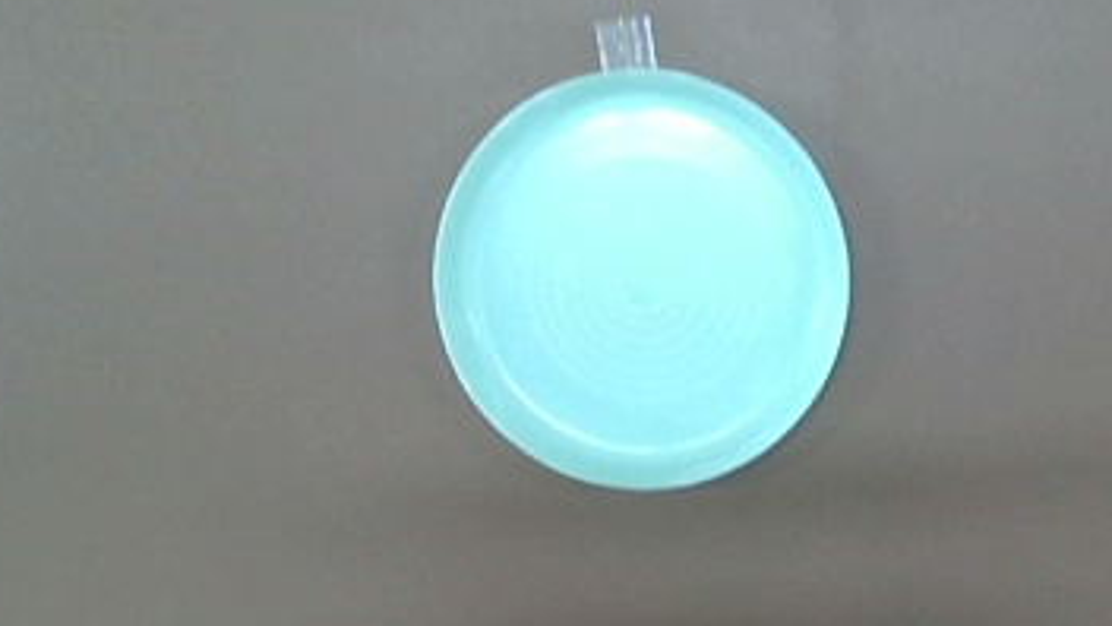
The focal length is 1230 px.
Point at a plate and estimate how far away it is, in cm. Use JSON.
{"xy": [642, 263], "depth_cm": 55.6}
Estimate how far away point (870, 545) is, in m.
0.58
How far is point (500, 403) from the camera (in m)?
0.56
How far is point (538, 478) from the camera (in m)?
0.58
